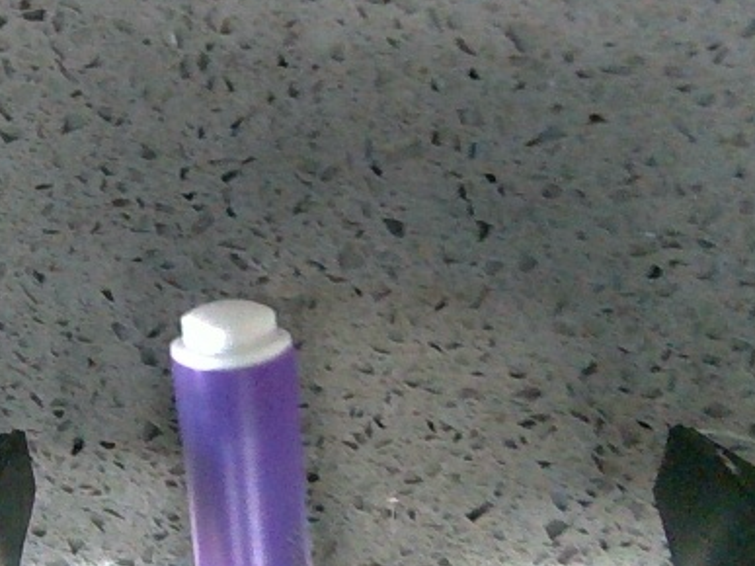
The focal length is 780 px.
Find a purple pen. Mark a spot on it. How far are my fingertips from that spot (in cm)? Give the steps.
Where the fingertips would meet: pixel (329, 460), depth ≈ 10.2 cm
Purple pen: pixel (237, 397), depth ≈ 9.5 cm
Ahead = object depth - fingertip depth = 9.5 - 10.2 = -0.7 cm
Right of the fingertips ≈ -1.2 cm
Down from the fingertips ≈ -0.9 cm
Distance = √(ahead² + right² + down²) = √((-0.7)² + (-1.2)² + (-0.9)²) = 1.7 cm
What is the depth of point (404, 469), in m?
0.109
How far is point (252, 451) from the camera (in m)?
0.097
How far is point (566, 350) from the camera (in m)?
0.105
